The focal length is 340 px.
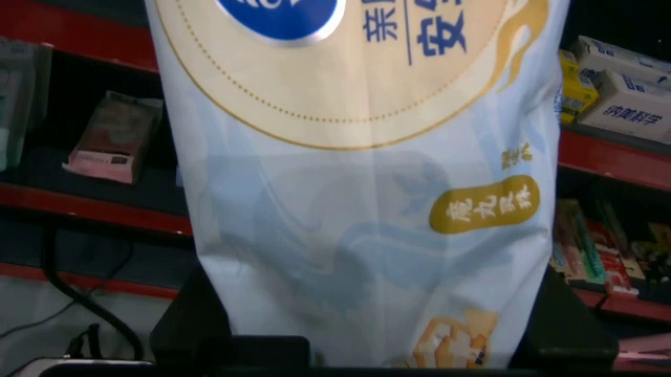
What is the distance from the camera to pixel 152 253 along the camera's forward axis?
99.6 centimetres

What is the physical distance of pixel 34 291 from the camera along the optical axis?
3.248ft

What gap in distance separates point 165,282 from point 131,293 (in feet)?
0.34

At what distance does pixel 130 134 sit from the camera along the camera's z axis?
0.71 m

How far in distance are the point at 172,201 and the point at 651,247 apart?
1.14 meters

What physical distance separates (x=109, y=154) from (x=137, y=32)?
42.8cm

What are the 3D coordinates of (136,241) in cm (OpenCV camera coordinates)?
(-56.9, 15.0, 100.1)

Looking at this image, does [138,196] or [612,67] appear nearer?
[612,67]

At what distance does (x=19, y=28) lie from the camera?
13.29 inches

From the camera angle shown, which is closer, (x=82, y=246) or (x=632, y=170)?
(x=632, y=170)

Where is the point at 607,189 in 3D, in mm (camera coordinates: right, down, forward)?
(714, -3, 888)

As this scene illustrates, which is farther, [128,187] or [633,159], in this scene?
[128,187]

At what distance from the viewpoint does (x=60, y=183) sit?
65.9 cm

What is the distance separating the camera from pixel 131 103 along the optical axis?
75.7 cm

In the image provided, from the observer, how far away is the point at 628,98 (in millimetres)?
371

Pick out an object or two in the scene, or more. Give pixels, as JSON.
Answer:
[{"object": "pale pack", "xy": [356, 209]}]

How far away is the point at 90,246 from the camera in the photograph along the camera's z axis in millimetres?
972

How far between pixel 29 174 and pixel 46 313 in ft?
1.78
